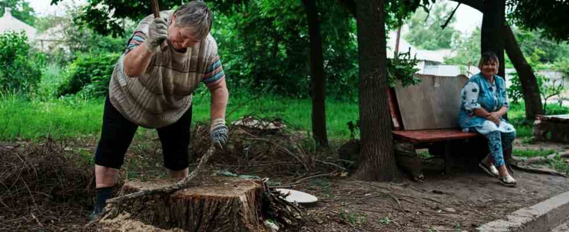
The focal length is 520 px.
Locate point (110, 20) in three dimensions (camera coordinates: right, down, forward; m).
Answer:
(-2.46, -1.35, 7.31)

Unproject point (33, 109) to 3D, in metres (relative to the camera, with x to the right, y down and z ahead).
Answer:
(-5.05, -0.13, 10.42)

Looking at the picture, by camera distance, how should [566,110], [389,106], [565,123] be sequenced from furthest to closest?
[566,110] → [565,123] → [389,106]

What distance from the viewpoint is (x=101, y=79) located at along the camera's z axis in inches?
639

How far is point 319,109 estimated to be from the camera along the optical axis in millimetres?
7191

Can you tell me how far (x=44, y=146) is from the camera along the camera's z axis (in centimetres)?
450

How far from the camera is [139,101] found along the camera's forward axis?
328 centimetres

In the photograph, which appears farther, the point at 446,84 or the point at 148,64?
the point at 446,84

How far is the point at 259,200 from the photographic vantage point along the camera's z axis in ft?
10.8

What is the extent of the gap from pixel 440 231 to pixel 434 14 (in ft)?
248

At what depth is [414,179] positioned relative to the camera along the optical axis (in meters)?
5.57

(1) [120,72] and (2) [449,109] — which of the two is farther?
(2) [449,109]

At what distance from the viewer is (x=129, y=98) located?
3.30 meters

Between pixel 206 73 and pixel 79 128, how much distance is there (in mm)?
5760

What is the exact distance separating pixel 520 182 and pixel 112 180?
182 inches

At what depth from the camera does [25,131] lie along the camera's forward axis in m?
7.30

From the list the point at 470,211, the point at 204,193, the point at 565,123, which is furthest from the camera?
the point at 565,123

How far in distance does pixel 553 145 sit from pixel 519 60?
129 inches

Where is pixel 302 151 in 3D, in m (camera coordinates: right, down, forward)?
(0.21, 0.41, 6.04)

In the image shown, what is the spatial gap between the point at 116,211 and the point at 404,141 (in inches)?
136

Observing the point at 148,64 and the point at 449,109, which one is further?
the point at 449,109

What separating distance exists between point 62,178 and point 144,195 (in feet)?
5.24

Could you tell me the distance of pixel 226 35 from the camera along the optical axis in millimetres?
18062
